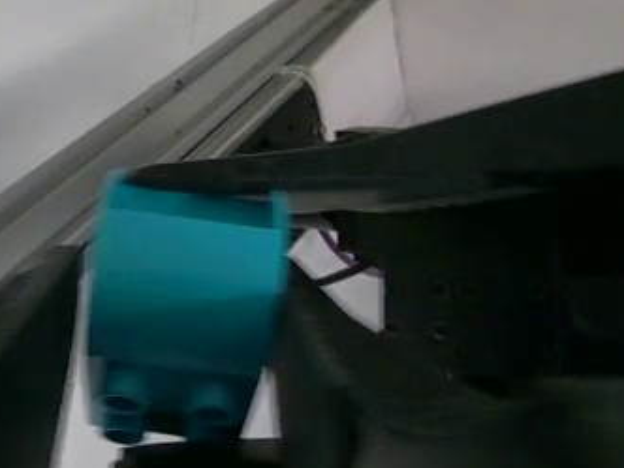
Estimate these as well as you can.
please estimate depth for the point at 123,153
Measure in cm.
About 42.9 centimeters
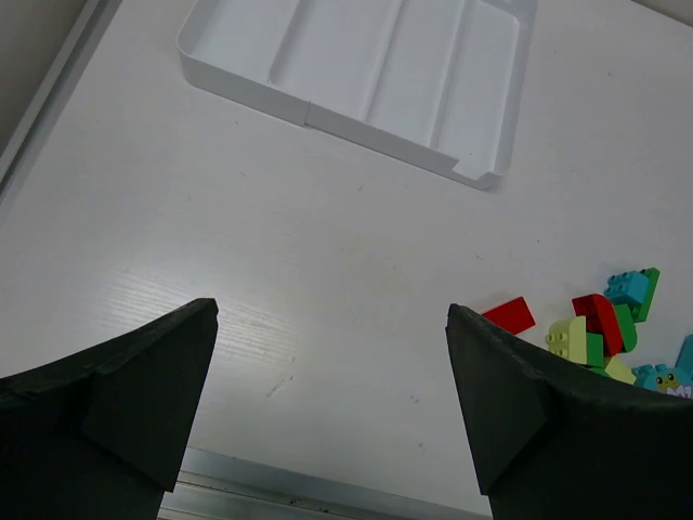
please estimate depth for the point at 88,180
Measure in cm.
About 37.8 centimeters
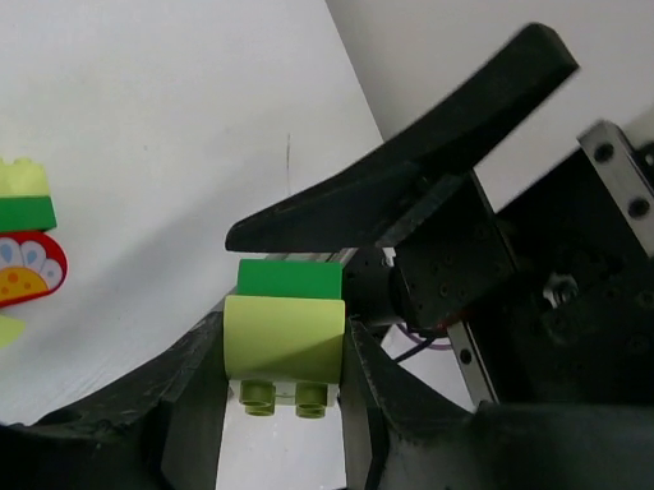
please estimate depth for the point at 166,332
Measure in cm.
About 36.8 centimeters
